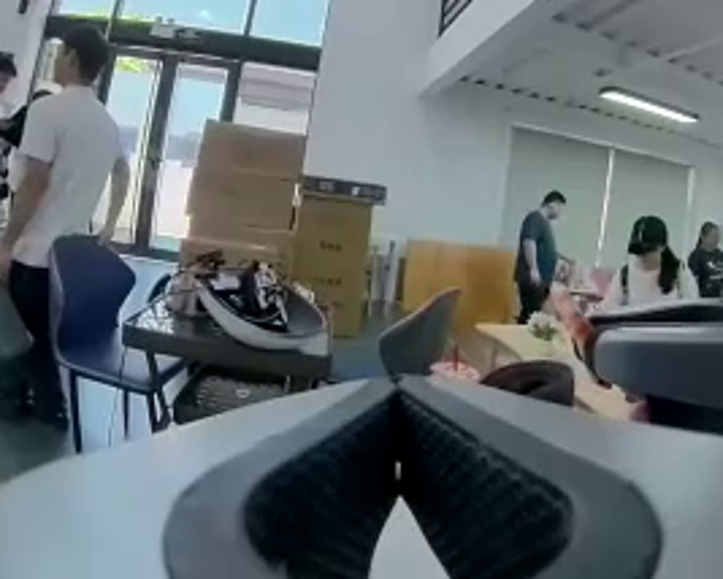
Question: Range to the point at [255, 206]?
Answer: Approx. 115.2 in.

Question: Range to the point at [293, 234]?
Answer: Approx. 120.6 in.

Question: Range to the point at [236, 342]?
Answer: Approx. 46.4 in.

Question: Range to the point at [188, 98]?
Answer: Approx. 163.0 in.

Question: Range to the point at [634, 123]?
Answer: Approx. 172.4 in.

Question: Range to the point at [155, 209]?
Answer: Approx. 174.3 in.

